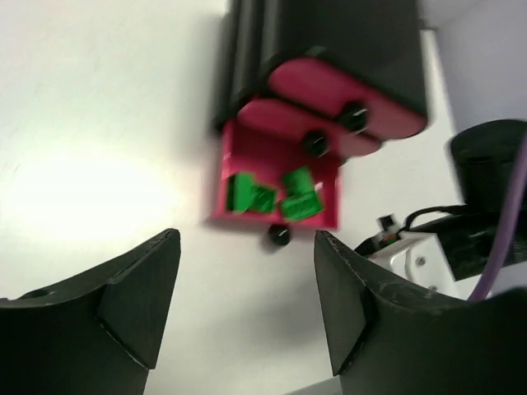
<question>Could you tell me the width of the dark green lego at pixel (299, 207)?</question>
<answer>I'd say 3.1 centimeters.</answer>
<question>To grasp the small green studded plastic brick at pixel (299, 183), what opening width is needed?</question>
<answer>I'd say 3.6 centimeters.</answer>
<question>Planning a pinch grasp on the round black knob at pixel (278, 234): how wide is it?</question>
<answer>Looks like 2.6 centimeters.</answer>
